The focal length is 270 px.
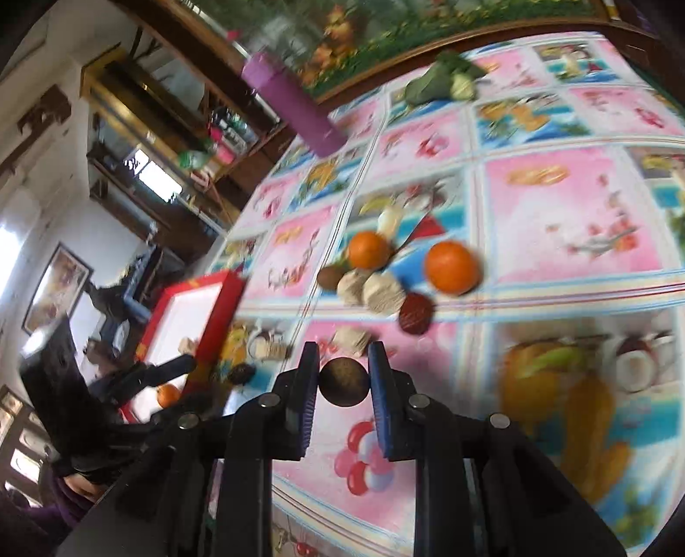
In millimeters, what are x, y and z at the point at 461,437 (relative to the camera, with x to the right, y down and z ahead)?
(36, 47, 64)

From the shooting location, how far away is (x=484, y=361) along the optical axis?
12.3 centimetres

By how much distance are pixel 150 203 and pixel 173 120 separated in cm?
185.7

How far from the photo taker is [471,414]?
11.1 centimetres

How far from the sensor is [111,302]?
8.377 ft

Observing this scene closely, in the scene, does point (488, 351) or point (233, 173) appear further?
point (233, 173)

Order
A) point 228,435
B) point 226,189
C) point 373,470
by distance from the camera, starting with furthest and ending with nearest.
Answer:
point 226,189 → point 373,470 → point 228,435

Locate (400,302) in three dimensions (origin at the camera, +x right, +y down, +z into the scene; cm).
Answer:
(3.8, 1.6, 17.2)

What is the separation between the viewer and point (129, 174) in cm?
262.8

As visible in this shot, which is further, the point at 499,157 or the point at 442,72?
the point at 442,72

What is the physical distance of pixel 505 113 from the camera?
0.734 ft

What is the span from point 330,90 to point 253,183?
828 millimetres

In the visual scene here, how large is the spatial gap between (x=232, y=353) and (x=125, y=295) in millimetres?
3693

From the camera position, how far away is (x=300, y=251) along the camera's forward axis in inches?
11.85

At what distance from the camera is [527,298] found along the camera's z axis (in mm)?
125

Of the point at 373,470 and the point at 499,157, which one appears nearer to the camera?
the point at 373,470

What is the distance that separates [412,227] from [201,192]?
2.306 meters

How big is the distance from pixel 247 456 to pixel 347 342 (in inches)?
4.45

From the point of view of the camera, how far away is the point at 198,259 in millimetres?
3714

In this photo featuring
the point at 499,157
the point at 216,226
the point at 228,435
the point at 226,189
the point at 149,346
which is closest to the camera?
the point at 228,435

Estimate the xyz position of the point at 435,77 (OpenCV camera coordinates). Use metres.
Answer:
(0.135, -0.291, 0.289)

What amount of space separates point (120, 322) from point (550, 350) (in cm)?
409.1

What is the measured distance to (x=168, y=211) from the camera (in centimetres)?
317.2
